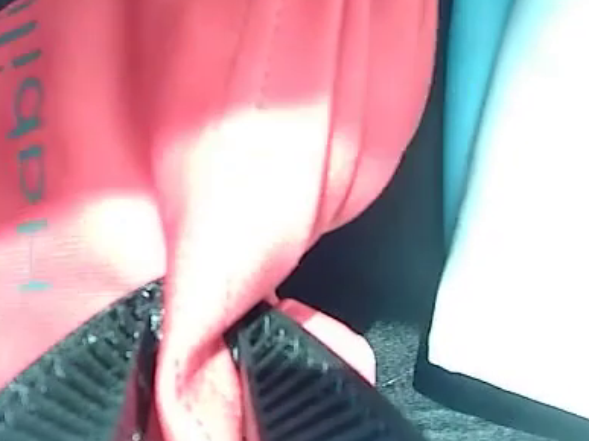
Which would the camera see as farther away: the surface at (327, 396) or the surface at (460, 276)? the surface at (460, 276)
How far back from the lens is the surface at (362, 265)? about 234 millimeters
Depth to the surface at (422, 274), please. about 236 millimeters
